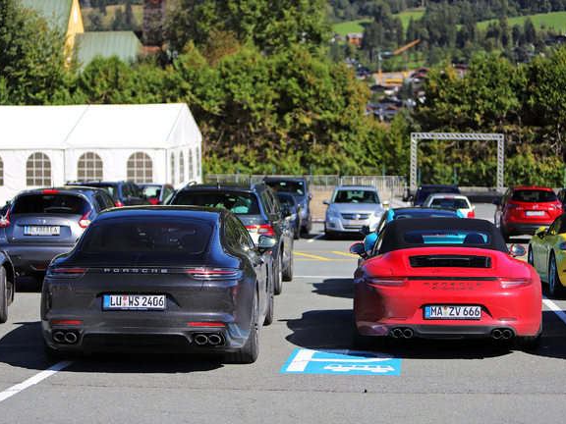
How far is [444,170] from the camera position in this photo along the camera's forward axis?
5390cm

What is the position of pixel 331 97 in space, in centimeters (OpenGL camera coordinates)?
(330, 777, -5655)

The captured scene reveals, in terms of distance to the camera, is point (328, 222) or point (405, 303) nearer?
point (405, 303)

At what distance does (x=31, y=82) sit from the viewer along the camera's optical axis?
58.3m

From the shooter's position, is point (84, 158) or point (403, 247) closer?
point (403, 247)

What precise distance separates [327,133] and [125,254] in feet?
168

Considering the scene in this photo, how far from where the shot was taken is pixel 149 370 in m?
7.28

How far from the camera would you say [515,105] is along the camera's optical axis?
187 ft

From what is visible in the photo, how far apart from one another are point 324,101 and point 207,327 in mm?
50747

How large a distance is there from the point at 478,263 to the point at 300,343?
6.80ft

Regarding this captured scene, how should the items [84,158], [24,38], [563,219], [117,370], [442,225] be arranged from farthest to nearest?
[24,38]
[84,158]
[563,219]
[442,225]
[117,370]

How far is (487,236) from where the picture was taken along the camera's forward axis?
27.5 ft

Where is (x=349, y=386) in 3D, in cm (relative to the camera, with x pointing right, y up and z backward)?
(53, -140, -669)

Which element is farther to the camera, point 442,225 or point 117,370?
point 442,225

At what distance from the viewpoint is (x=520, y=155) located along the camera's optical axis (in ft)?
180

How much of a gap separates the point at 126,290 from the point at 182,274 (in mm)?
474

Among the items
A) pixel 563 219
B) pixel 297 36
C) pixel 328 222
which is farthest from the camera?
pixel 297 36

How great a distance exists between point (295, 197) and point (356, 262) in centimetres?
1007

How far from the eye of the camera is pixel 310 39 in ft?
230

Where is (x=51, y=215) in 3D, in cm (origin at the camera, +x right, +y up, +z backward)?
(-361, -5, -1301)

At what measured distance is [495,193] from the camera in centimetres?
5149

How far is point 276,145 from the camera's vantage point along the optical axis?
5813 centimetres

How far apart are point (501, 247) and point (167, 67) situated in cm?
5599
